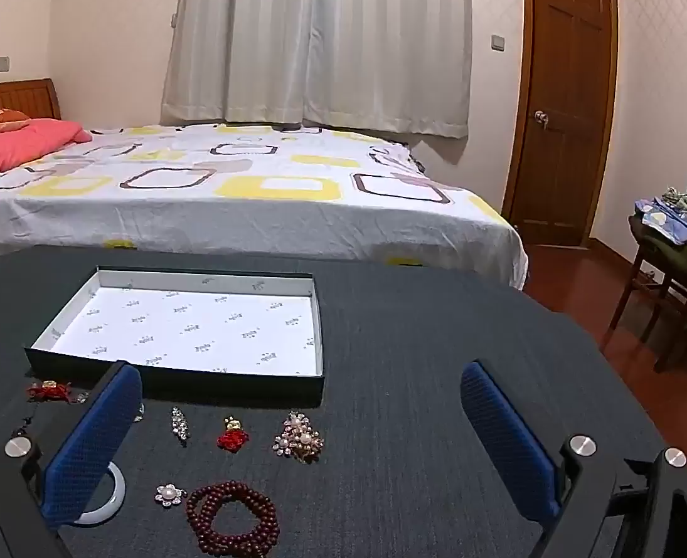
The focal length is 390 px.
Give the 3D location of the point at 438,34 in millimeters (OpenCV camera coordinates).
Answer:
(551, -1298, 1735)

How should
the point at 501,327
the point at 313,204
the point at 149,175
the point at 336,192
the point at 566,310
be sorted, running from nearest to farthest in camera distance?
the point at 501,327
the point at 313,204
the point at 336,192
the point at 149,175
the point at 566,310

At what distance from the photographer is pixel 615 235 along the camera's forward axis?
7.230ft

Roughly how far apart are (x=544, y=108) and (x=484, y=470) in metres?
2.340

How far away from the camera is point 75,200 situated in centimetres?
68.3

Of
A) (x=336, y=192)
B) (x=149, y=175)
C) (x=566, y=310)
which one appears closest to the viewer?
(x=336, y=192)

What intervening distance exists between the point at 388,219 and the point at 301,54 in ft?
4.863

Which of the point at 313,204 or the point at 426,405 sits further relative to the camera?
the point at 313,204

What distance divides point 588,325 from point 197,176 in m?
1.705

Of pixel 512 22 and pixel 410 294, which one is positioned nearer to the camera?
pixel 410 294

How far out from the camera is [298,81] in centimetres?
181.1

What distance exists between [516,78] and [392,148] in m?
1.018

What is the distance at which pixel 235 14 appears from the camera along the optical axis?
1.585 metres

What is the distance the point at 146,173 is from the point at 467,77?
1.769m

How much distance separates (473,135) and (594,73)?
3.458ft

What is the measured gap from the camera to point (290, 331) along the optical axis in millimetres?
468

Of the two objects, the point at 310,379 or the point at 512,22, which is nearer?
the point at 310,379

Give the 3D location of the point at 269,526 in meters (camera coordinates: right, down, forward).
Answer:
(-0.049, 0.184, 0.238)

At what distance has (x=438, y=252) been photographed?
0.753 metres

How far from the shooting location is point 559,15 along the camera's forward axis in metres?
1.703

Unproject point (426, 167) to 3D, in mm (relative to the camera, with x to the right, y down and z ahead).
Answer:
(489, -632, 2129)

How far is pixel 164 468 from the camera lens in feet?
0.888

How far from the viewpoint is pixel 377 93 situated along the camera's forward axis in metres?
1.847
